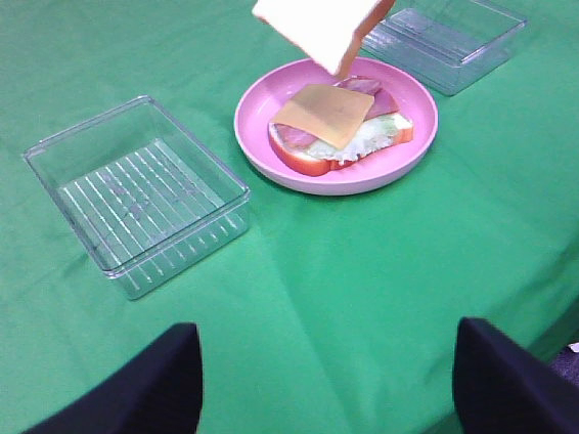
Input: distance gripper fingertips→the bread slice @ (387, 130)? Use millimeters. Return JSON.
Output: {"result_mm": 417}
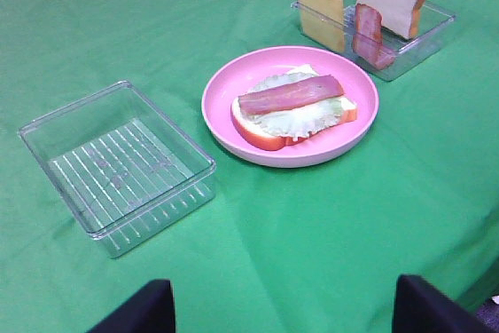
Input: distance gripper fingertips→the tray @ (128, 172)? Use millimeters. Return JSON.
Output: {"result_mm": 411}
